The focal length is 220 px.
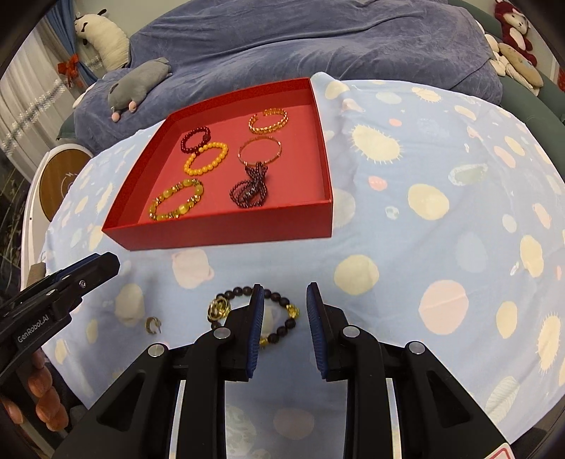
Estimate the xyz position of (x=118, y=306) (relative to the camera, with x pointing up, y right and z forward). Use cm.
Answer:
(-7.8, -18.8, 18.8)

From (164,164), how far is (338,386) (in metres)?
0.356

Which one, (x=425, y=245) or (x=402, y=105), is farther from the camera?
(x=402, y=105)

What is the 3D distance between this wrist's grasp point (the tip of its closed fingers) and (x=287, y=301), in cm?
3.2

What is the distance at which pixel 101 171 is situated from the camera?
38.0 cm

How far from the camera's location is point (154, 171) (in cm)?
27.2

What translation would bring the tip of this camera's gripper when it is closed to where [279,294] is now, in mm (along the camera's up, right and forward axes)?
(-7, -4, 35)

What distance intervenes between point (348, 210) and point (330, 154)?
0.081 meters

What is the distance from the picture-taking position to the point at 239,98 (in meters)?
0.284

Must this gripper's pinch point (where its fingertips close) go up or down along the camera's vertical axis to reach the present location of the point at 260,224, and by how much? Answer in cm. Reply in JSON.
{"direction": "up", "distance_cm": 4.7}

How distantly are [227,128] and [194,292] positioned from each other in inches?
9.84

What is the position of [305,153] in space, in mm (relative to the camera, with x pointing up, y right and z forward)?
(96, 25, 237)

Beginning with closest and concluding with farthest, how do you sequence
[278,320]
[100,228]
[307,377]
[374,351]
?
1. [374,351]
2. [307,377]
3. [278,320]
4. [100,228]

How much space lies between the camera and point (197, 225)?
0.167 m

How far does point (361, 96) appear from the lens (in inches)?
11.40

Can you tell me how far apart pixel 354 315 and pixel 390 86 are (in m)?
0.404

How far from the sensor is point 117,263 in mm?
130

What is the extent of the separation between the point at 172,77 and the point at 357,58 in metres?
0.939

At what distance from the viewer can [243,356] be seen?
7.0 cm

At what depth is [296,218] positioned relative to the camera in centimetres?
15.5

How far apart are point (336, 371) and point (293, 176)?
0.193 meters

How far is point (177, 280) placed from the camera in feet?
0.622

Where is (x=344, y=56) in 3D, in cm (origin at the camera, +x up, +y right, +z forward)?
(66.8, 22.5, 57.6)

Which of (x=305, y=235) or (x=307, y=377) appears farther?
(x=305, y=235)

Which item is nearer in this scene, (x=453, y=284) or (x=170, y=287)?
(x=453, y=284)

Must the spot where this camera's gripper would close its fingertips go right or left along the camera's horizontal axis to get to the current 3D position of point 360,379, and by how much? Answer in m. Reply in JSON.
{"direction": "right", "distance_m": 0.022}

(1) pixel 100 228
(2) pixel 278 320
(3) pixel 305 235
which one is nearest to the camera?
(2) pixel 278 320
